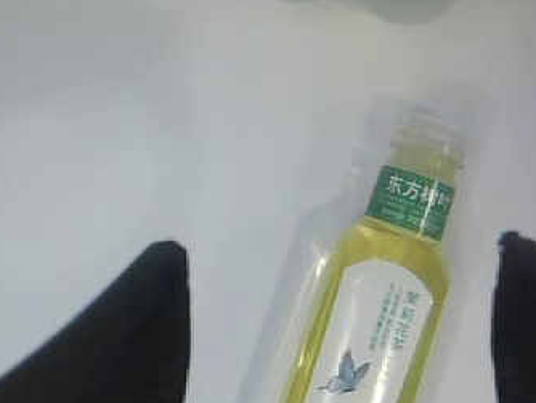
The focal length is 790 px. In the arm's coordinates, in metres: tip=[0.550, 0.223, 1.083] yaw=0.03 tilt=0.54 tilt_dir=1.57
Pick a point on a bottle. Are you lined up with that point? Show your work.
Bottle: at (368, 352)
Going straight down, the gripper lands at: (323, 242)
Error right in the picture ≈ 0.021 m
Error up in the picture ≈ -0.048 m
Picture right, in the arm's axes = (cos(yaw), sin(yaw)) = (cos(0.03), sin(0.03)) = (1.000, 0.030)
Picture up, in the arm's axes = (-sin(yaw), cos(yaw)) = (-0.030, 1.000)
Move = error right × picture right + error up × picture up = 0.021 × (1.000, 0.030) + (-0.048) × (-0.030, 1.000) = (0.022, -0.047) m
Goal = tip + move = (0.550, 0.223) + (0.022, -0.047) = (0.572, 0.176) m
Distance to move = √(0.022² + (-0.047)²) = 0.052 m
Lined up (within 0.02 m)? 0.052 ≥ 0.02, so no
